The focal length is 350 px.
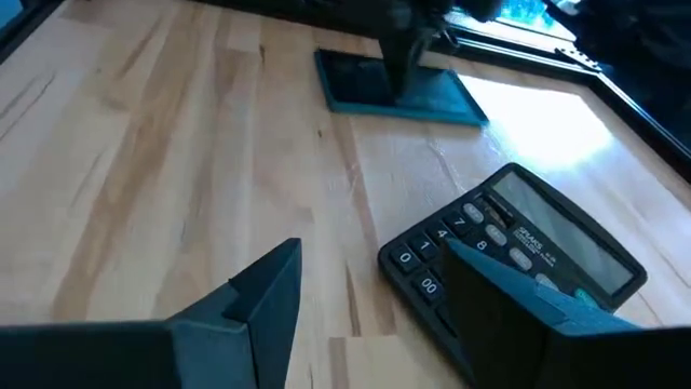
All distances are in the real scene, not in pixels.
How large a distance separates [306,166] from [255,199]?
5.5 cm

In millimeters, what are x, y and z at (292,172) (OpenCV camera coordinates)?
(-43, -18, 278)

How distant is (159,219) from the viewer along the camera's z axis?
21.9 centimetres

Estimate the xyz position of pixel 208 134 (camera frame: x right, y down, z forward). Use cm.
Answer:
(-11.1, -4.9, 28.2)

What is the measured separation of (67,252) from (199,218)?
7.1cm

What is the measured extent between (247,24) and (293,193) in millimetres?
276

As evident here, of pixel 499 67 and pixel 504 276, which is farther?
pixel 499 67

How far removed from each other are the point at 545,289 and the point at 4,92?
14.19 inches

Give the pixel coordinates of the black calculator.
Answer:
(518, 254)

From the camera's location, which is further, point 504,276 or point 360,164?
point 360,164

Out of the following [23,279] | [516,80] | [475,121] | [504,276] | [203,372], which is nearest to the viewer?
[203,372]

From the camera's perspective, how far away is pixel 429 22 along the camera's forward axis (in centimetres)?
33.7

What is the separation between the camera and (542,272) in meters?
0.230

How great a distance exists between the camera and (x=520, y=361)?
65 millimetres

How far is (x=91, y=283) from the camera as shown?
0.184 meters

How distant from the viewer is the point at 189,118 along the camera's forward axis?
0.948 ft

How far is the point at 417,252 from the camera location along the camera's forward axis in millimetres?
230

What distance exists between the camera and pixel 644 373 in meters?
0.042
